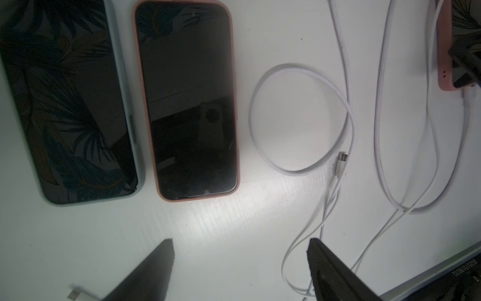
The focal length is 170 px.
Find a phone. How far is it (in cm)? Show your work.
Location: (183, 30)
Edge pixels: (144, 103), (234, 92)
Size in the image = sqrt((234 - 144)^2 + (103 - 92)^2) = 91 px
Physical size ≈ 7.2 cm
Depth = focal length * physical size / size in the image = 170 * 7.2 / 91 = 13.5 cm
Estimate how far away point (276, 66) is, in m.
0.154
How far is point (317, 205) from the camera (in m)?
0.187
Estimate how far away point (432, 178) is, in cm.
21.4
